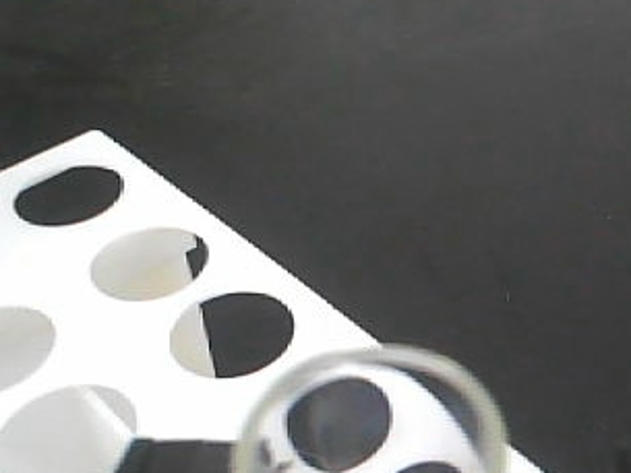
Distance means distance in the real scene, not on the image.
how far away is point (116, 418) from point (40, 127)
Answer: 26.4 centimeters
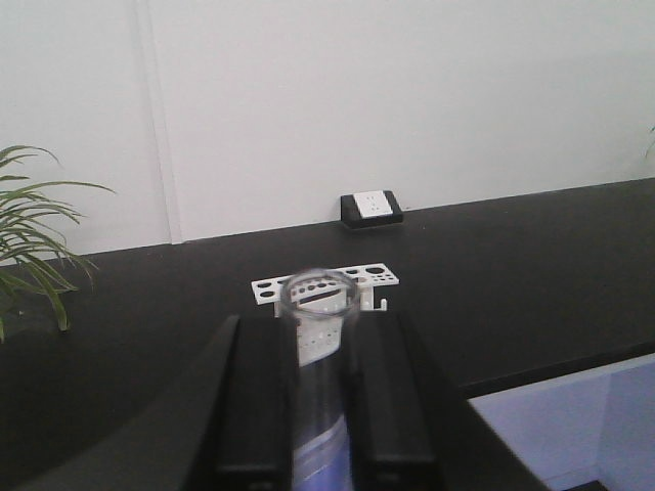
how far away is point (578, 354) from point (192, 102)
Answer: 91.4 centimeters
